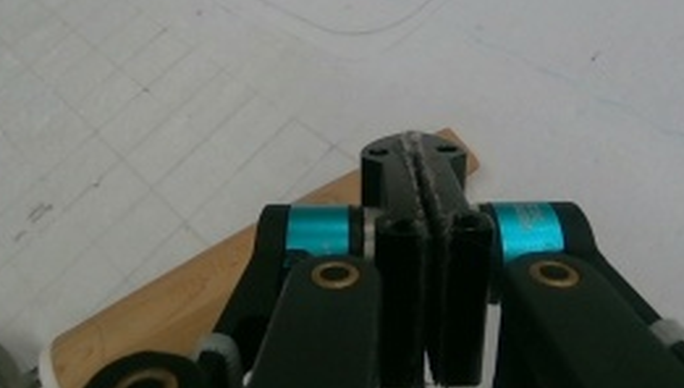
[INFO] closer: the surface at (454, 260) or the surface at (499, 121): The surface at (454, 260)
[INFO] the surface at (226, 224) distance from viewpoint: 17.3 centimeters
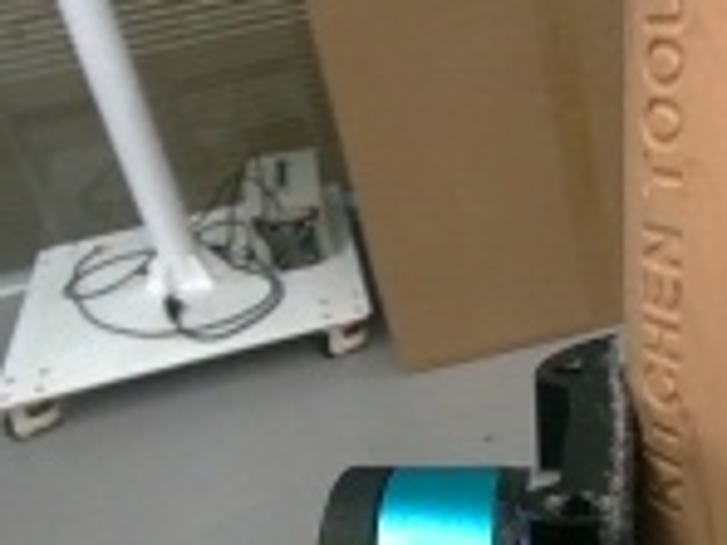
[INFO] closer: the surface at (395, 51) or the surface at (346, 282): The surface at (395, 51)
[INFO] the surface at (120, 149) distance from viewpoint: 211.2 centimeters
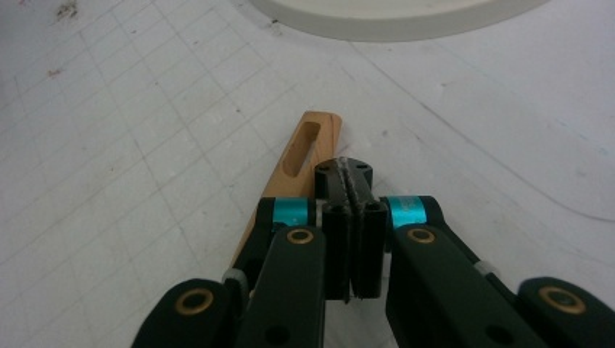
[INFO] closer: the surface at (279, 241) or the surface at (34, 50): The surface at (279, 241)
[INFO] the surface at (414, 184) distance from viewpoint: 10.9 centimeters
